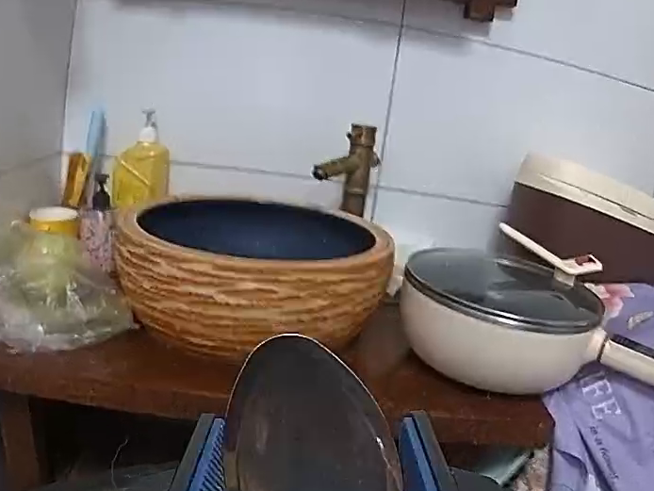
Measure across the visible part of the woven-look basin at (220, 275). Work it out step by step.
Actual size ≈ 33.8 cm
Edges: (116, 268), (383, 292)
Size in pixels = √((383 − 116)² + (292 − 268)²) = 268 px
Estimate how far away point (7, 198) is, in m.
0.794
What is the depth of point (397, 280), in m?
0.966
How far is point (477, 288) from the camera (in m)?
0.715
